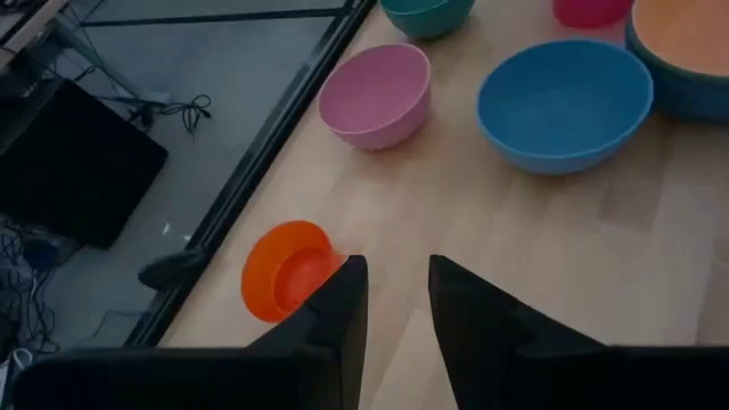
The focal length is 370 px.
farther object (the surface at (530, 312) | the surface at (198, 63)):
The surface at (198, 63)
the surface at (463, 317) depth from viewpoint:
7.9 cm
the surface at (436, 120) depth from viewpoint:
48.5 cm
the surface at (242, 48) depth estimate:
233.3 cm
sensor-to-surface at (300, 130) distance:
58.0 cm
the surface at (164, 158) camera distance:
205.2 cm
